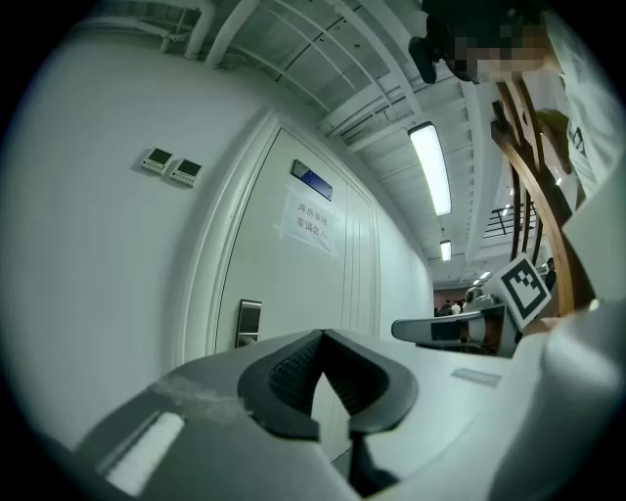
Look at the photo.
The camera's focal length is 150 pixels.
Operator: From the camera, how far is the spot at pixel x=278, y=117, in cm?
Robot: about 61.7 cm
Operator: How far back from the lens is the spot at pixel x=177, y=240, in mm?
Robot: about 321 mm
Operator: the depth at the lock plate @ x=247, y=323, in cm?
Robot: about 41.9 cm
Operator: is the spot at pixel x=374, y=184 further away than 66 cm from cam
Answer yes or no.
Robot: yes
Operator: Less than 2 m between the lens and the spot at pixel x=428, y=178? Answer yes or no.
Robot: yes
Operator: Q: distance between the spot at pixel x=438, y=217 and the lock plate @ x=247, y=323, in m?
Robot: about 2.474 m
